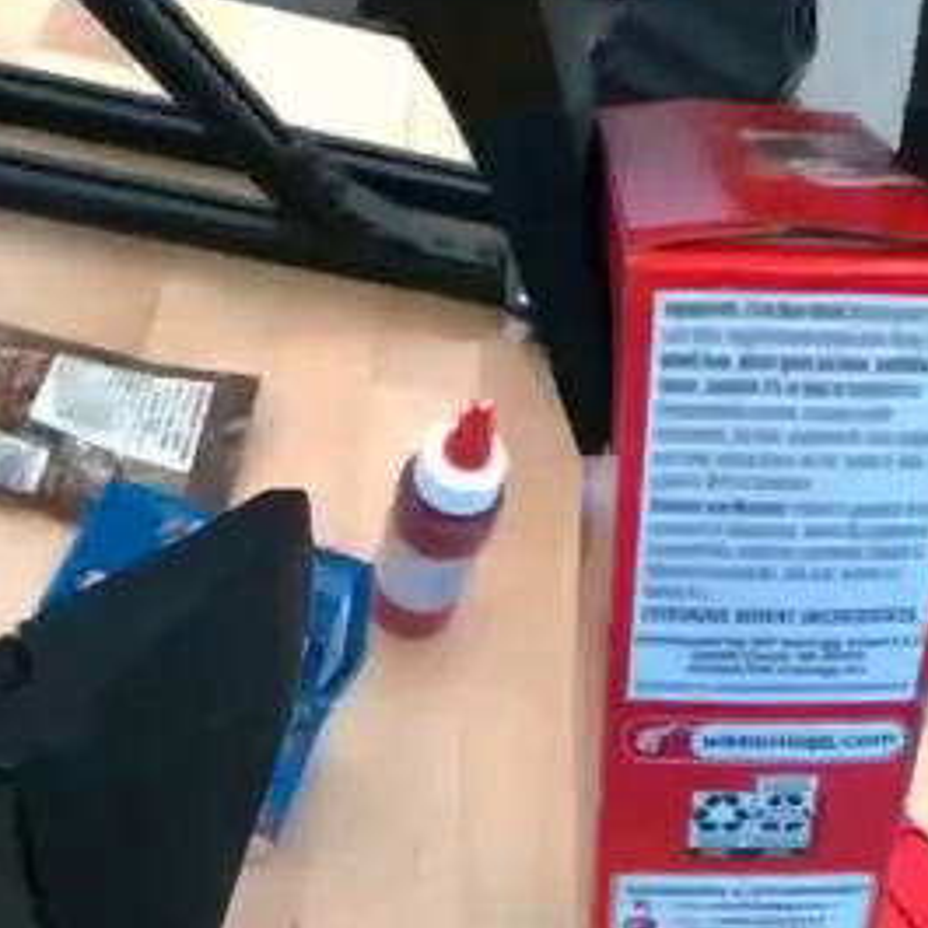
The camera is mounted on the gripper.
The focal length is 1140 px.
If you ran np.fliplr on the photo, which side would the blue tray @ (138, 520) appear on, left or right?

right

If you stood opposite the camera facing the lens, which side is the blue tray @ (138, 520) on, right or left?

right

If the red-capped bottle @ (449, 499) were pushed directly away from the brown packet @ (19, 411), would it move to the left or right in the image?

right

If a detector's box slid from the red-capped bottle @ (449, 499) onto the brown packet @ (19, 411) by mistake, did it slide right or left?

left

